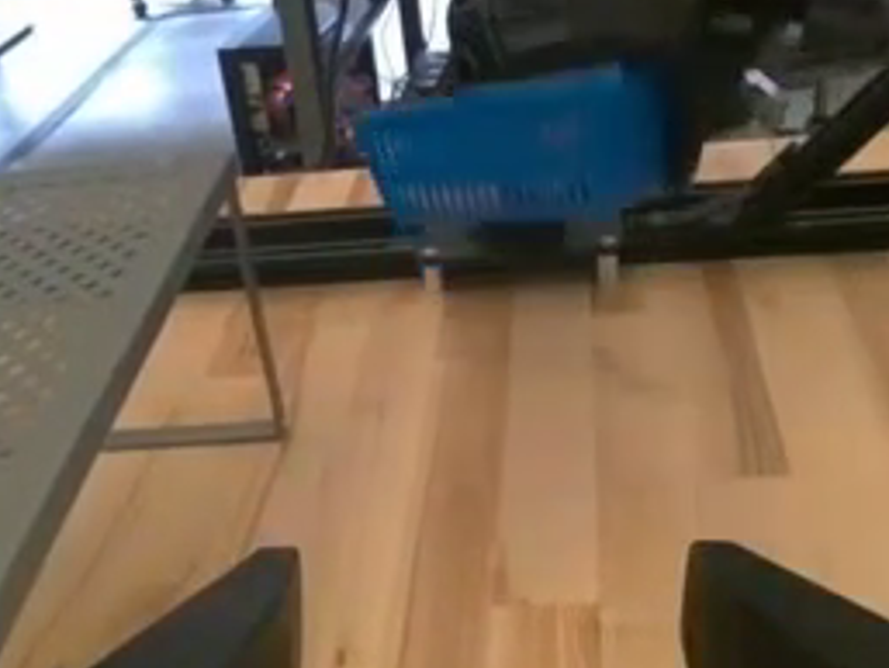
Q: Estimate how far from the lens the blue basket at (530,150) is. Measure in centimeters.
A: About 51.4 cm.
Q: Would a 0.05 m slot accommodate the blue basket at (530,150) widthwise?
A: no
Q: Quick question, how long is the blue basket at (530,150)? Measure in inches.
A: About 5.5 in.
